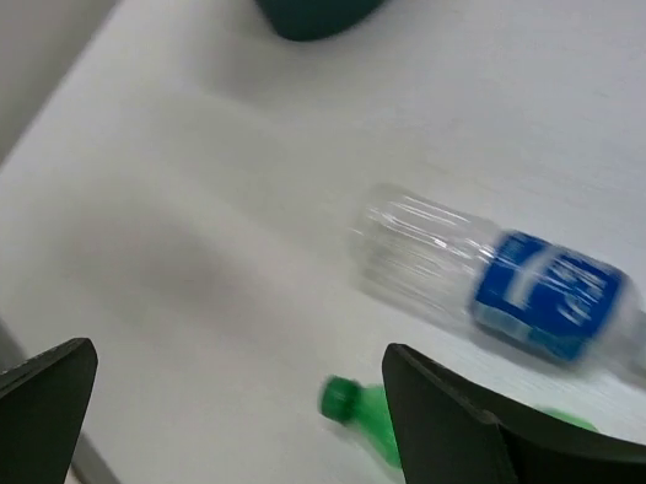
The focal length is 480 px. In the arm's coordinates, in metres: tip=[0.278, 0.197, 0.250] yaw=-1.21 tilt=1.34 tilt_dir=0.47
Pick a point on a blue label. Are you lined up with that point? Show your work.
Blue label: pixel (543, 294)
Going straight down, the gripper lands at: (380, 439)
Error right in the picture ≈ 0.105 m
Error up in the picture ≈ 0.072 m
Picture right, in the arm's axes = (cos(yaw), sin(yaw)) = (cos(-1.21), sin(-1.21)) = (0.353, -0.936)
Picture up, in the arm's axes = (-sin(yaw), cos(yaw)) = (0.936, 0.353)
Move = error right × picture right + error up × picture up = 0.105 × (0.353, -0.936) + 0.072 × (0.936, 0.353) = (0.104, -0.073) m
Target = tip + move = (0.278, 0.197) + (0.104, -0.073) = (0.382, 0.124) m
Distance to move = √(0.104² + (-0.073)²) = 0.127 m
Lined up (within 0.02 m)? 0.127 ≥ 0.02, so no
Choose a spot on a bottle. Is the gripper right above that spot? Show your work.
Bottle: pixel (445, 264)
Going straight down, the gripper lands at: (380, 439)
Error right in the picture ≈ 0.053 m
Error up in the picture ≈ 0.132 m
Picture right, in the arm's axes = (cos(yaw), sin(yaw)) = (cos(-1.21), sin(-1.21)) = (0.353, -0.936)
Picture up, in the arm's axes = (-sin(yaw), cos(yaw)) = (0.936, 0.353)
Move = error right × picture right + error up × picture up = 0.053 × (0.353, -0.936) + 0.132 × (0.936, 0.353) = (0.142, -0.003) m
Target = tip + move = (0.278, 0.197) + (0.142, -0.003) = (0.420, 0.194) m
Distance to move = √(0.142² + (-0.003)²) = 0.142 m
Lined up (within 0.02 m)? 0.142 ≥ 0.02, so no
